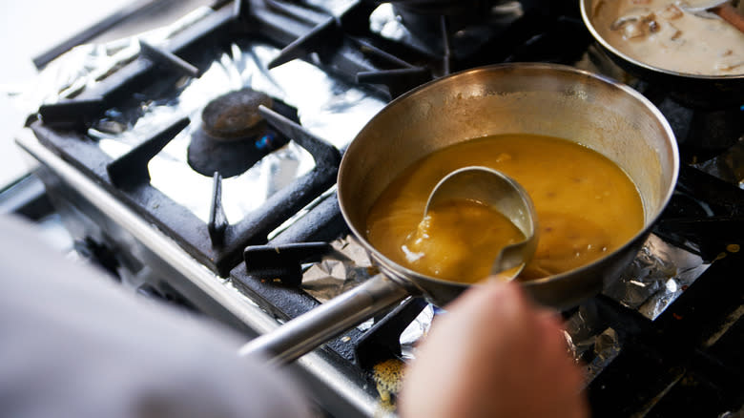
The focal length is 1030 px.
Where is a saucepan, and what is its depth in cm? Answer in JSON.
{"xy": [466, 120], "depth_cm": 82.1}
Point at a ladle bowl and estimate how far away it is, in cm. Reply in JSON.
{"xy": [501, 202], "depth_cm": 73.8}
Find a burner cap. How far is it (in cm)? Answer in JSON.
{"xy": [236, 114], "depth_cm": 98.0}
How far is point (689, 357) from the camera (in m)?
0.704
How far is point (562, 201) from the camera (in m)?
0.759
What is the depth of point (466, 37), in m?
1.016
